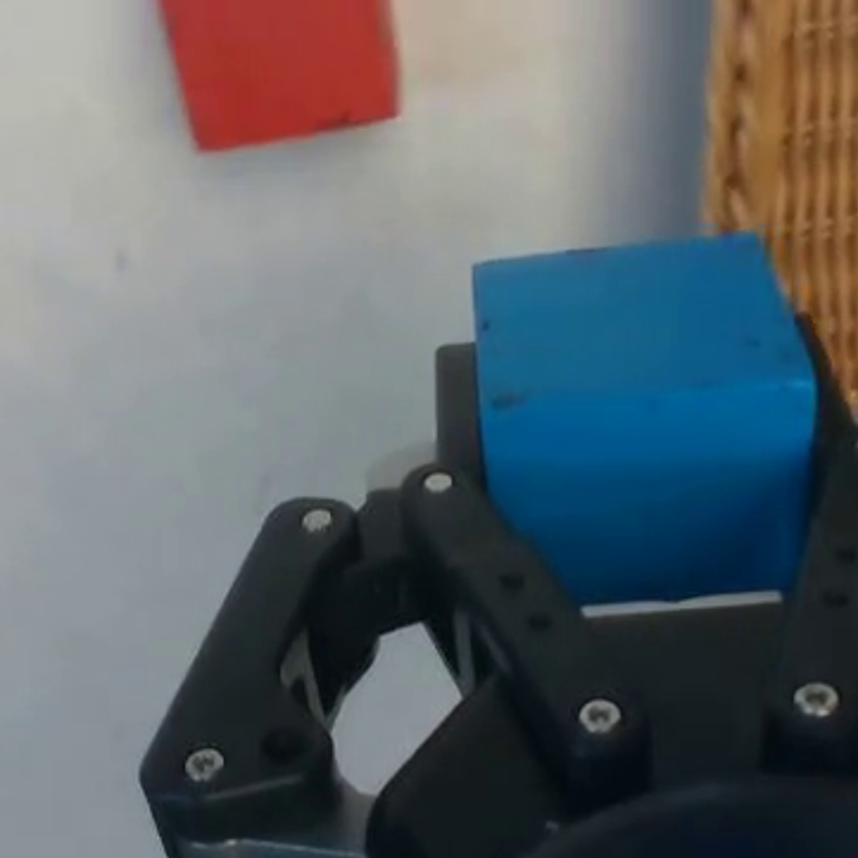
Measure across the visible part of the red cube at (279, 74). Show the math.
Actual size ≈ 5.0 cm
Edges: (179, 74), (395, 74)
Size in the image = 395 − 179 = 216 px
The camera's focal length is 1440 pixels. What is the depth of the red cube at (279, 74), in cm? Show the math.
Depth = focal length × actual size ÷ size in the image = 1440 × 5.0 ÷ 216 = 33.3 cm
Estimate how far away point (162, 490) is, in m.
0.460
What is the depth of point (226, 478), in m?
0.458
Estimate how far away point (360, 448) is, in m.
0.452
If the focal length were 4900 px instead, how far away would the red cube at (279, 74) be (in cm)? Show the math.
Depth = focal length × actual size ÷ size in the image = 4900 × 5.0 ÷ 216 = 113.4 cm
